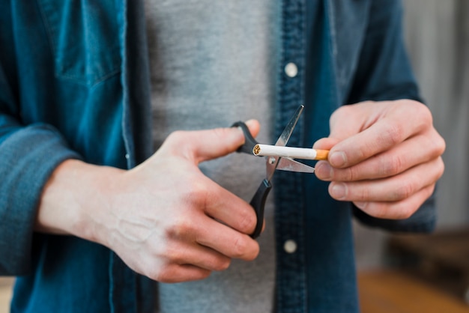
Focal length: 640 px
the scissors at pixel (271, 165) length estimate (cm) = 14
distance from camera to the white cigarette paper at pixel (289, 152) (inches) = 23
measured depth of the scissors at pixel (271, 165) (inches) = 26
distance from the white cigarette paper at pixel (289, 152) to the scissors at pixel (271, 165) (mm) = 63
